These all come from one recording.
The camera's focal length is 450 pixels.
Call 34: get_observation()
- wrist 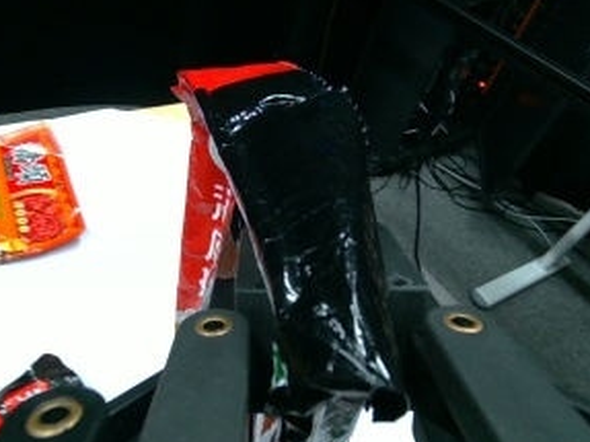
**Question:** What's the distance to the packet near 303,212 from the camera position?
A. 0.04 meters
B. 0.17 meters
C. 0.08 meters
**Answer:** C. 0.08 meters

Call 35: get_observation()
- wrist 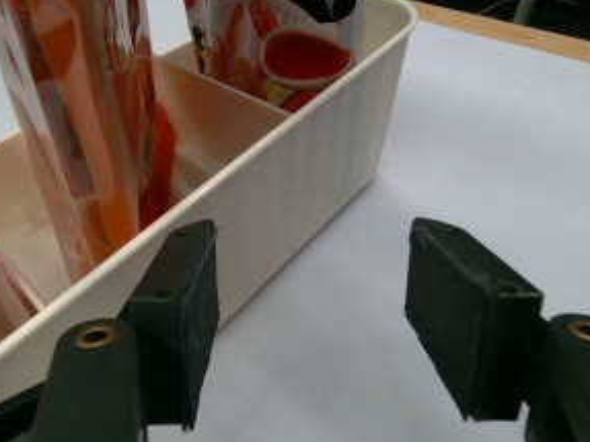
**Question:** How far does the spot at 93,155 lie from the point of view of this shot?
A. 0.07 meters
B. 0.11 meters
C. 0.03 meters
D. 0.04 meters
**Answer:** B. 0.11 meters

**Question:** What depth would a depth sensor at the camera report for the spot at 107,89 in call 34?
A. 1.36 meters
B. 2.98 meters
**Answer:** A. 1.36 meters

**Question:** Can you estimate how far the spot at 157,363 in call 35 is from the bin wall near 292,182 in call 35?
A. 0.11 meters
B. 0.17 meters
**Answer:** A. 0.11 meters

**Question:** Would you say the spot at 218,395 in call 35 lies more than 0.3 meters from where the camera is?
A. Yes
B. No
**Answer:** B. No

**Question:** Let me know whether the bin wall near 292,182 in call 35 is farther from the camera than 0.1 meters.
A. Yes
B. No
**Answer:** A. Yes

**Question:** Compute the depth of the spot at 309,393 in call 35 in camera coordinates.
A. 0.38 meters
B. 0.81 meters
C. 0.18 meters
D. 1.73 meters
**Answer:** C. 0.18 meters

